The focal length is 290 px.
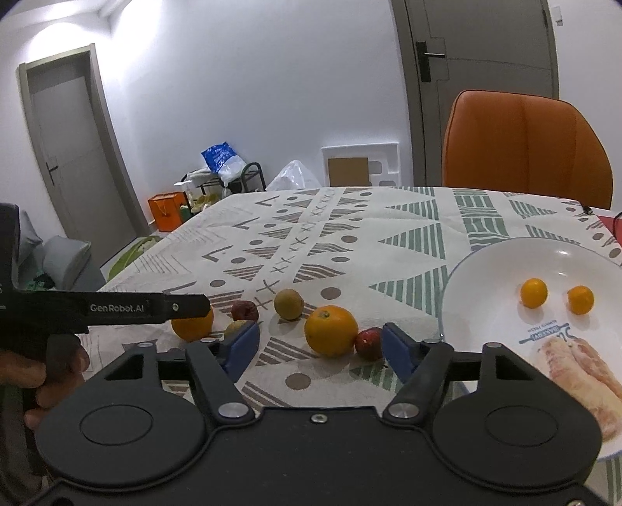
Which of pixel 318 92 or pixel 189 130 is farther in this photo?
pixel 189 130

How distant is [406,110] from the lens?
139.3 cm

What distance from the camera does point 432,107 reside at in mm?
1323

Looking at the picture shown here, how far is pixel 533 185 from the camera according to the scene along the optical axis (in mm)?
560

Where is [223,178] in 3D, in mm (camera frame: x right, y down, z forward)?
(-621, -511, 1773)

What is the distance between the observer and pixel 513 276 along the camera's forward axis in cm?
21.3

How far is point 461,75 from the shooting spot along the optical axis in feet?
3.805

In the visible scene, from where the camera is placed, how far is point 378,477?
1.50 inches

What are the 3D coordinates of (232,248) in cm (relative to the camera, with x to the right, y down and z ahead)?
(-11.5, -1.1, 37.5)

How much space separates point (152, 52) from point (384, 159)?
2020mm

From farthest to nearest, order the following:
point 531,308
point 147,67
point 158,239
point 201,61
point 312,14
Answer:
point 158,239 → point 147,67 → point 201,61 → point 312,14 → point 531,308

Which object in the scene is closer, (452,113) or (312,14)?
(452,113)

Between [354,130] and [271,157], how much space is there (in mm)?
596

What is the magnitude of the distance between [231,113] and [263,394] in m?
1.975

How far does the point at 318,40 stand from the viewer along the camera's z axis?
1.311 meters

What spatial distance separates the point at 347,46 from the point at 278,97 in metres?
0.537

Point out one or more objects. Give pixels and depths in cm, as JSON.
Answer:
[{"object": "green-brown fruit", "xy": [289, 305], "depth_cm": 24.2}, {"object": "small red fruit", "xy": [369, 343], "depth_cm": 19.0}, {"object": "white plate", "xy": [466, 272], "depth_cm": 20.8}]

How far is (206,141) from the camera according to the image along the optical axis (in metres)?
1.942
